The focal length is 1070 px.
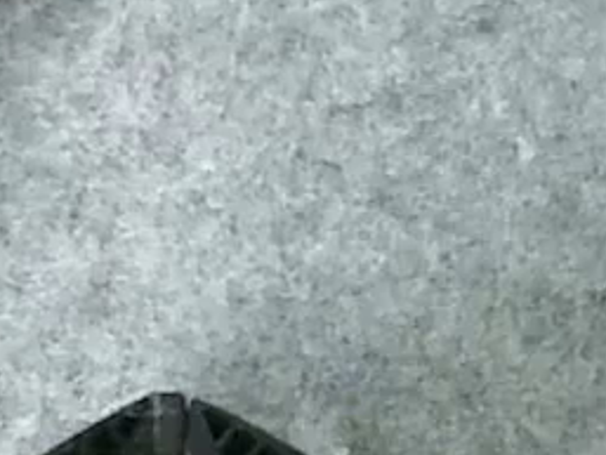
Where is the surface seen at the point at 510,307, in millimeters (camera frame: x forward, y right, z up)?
(134, 25, -10)

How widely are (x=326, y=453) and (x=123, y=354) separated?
28 millimetres

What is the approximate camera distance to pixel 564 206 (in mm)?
136

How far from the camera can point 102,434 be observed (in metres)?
0.116

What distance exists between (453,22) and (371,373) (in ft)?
0.151

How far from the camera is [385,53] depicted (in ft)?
0.456

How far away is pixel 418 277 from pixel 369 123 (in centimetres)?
2.1

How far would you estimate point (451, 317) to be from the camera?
0.440ft

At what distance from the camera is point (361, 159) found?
13.7 centimetres

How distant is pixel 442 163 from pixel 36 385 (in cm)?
5.9

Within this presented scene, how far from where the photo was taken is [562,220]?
13.5 centimetres

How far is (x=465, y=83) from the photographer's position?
0.453ft

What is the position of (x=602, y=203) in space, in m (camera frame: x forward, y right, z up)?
(0.136, 0.037, 0.003)

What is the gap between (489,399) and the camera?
0.133 meters

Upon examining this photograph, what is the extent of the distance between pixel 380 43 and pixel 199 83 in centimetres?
2.4

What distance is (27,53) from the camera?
0.142 meters

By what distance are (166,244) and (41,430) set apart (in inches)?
1.13

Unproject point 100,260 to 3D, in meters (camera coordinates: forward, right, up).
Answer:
(0.137, -0.026, -0.004)
